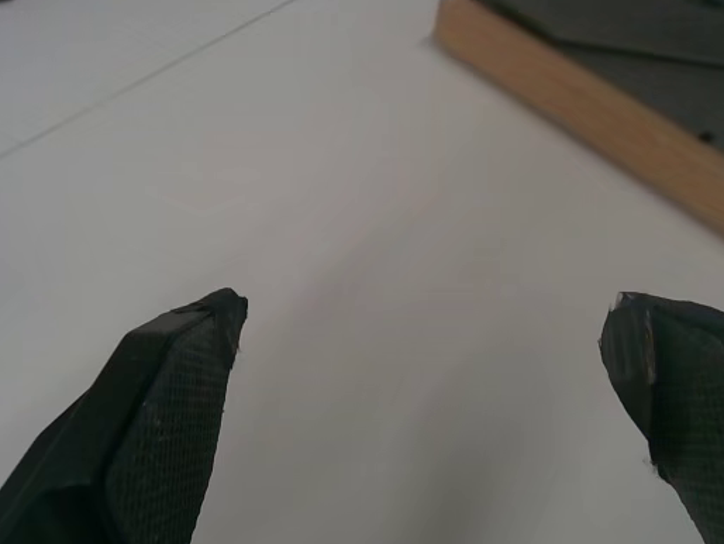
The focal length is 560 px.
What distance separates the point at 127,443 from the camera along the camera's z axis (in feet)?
0.20

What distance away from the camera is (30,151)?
0.714ft

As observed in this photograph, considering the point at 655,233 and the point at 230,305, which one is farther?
the point at 655,233

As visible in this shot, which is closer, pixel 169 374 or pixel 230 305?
pixel 169 374

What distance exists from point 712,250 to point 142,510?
222mm

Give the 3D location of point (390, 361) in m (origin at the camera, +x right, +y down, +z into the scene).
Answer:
(0.009, 0.027, 0.169)

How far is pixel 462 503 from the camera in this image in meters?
0.14

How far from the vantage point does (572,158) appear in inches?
9.03

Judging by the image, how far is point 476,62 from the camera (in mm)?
242

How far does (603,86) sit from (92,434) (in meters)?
0.22

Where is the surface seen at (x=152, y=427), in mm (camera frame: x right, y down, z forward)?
(-25, 19, 67)

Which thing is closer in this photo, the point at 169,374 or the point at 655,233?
the point at 169,374

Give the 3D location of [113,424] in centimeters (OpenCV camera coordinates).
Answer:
(-2.7, 1.7, 6.2)

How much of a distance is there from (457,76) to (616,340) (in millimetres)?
183

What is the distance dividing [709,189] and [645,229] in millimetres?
27

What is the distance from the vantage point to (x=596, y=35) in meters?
0.23

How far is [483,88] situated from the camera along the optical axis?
0.24 m

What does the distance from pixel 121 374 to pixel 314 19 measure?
0.23 meters

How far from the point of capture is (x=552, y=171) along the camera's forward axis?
0.739 ft

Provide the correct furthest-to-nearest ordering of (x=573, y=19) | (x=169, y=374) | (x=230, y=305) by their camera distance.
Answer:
(x=573, y=19) → (x=230, y=305) → (x=169, y=374)

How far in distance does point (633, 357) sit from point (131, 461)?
0.07 m

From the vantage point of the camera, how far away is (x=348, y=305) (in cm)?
18.3

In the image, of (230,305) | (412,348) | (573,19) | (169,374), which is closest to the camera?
(169,374)
